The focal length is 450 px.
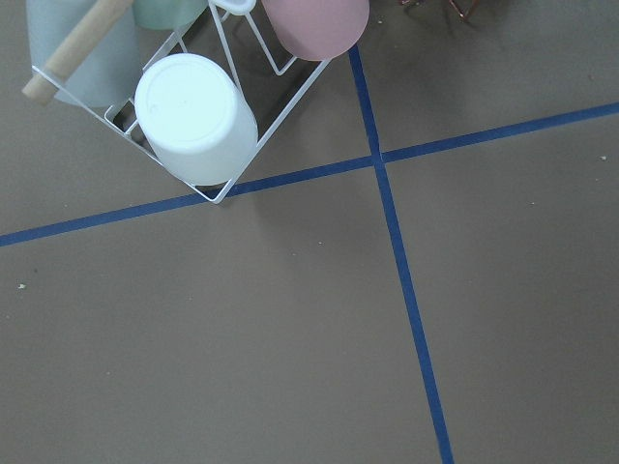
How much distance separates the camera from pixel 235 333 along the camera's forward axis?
405 millimetres

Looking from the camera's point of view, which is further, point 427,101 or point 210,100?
point 427,101

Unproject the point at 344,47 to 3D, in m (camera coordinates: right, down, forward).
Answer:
(0.027, -0.147, 0.354)

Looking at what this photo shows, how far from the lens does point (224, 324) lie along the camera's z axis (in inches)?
16.00

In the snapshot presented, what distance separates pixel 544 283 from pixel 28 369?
47.1 centimetres

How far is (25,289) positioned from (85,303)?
5.9cm

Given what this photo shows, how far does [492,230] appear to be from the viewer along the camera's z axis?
0.40 meters

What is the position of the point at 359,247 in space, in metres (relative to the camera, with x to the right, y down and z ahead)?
(0.045, 0.012, 0.408)

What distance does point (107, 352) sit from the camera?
40.8 centimetres

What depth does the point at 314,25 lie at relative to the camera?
1.059ft

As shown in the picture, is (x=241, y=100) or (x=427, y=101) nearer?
(x=241, y=100)

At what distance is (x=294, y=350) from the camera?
1.318 feet

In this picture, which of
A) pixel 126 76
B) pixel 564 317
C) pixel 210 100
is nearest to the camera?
pixel 210 100

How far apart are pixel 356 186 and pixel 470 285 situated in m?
0.14

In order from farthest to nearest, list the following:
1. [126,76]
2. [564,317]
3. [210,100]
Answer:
1. [564,317]
2. [126,76]
3. [210,100]

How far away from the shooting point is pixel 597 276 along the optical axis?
0.40m

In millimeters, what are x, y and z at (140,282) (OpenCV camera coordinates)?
(-155, 44, 412)

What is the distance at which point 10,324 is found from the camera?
41.4 centimetres

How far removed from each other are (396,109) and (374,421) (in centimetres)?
28.2

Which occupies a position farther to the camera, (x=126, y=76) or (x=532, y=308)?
(x=532, y=308)

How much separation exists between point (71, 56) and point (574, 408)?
18.18 inches

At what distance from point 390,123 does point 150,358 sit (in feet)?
1.00

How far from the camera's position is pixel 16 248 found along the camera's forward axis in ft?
1.38
